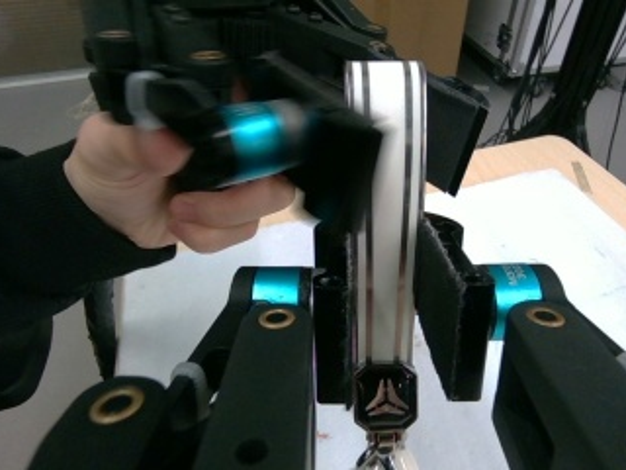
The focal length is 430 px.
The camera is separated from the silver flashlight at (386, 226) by 8.3 cm.
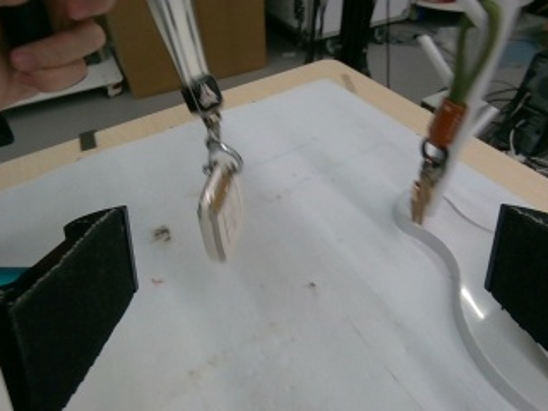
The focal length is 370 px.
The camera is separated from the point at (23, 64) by 20.9 cm.
